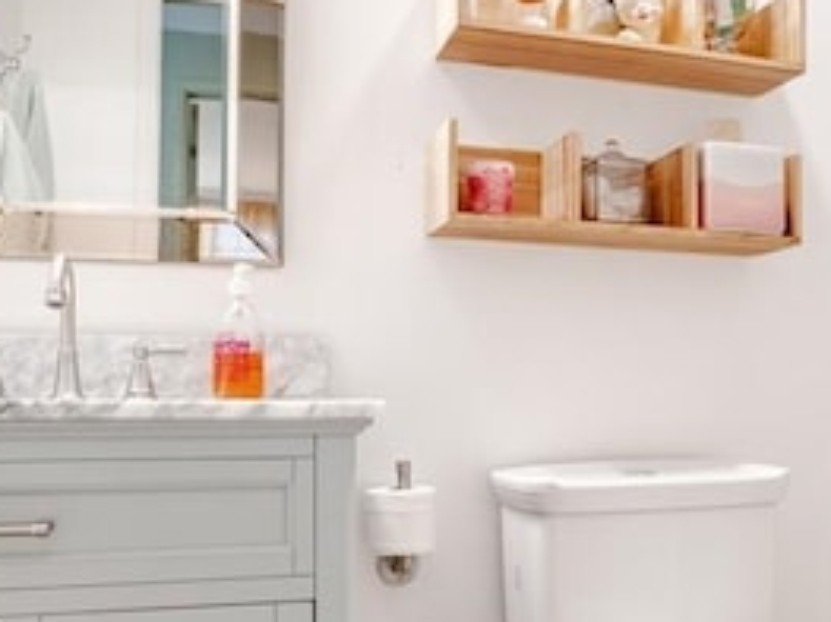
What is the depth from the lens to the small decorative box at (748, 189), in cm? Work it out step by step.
Edges: (744, 143), (744, 235)
True size across the line of sight ~ 15.5 cm
Apparent size = 235 - 143 = 92 px
Focal length ~ 1000 px
Distance = focal length * true size / apparent size = 1000 * 15.5 / 92 = 168.5 cm
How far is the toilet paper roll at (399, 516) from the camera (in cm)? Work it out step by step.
Edges: (363, 521), (436, 521)
True size across the line of sight ~ 11.4 cm
Apparent size = 436 - 363 = 73 px
Distance = focal length * true size / apparent size = 1000 * 11.4 / 73 = 156.2 cm
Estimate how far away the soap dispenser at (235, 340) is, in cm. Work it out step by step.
Edges: (239, 263), (239, 400)
True size across the line of sight ~ 19.6 cm
Apparent size = 400 - 263 = 137 px
Distance = focal length * true size / apparent size = 1000 * 19.6 / 137 = 143.1 cm
